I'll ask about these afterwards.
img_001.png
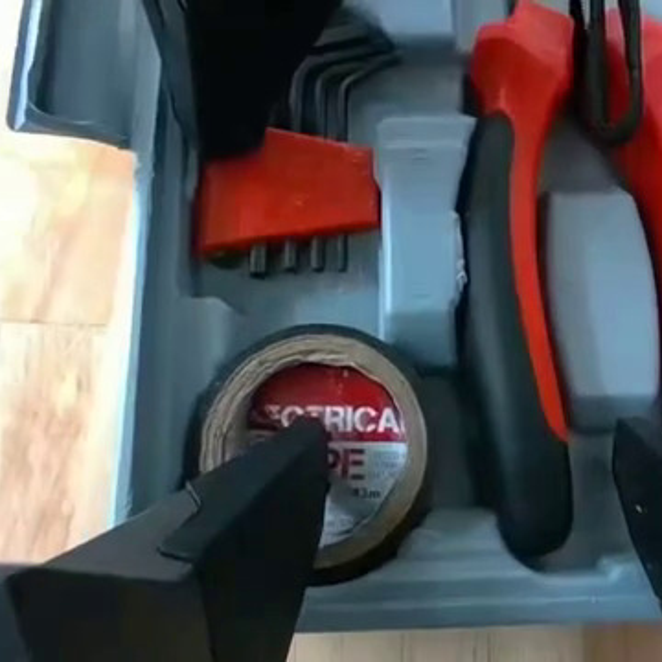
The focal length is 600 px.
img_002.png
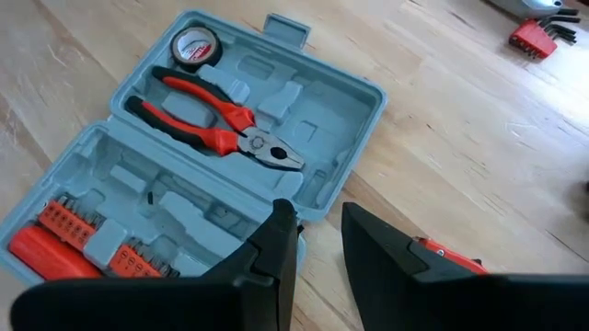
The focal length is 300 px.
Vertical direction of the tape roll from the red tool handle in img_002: up
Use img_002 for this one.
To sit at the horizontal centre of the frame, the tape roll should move right.
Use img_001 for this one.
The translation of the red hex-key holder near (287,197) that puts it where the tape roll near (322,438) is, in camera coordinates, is 0.8 cm to the right, 4.3 cm down and 1.1 cm back.
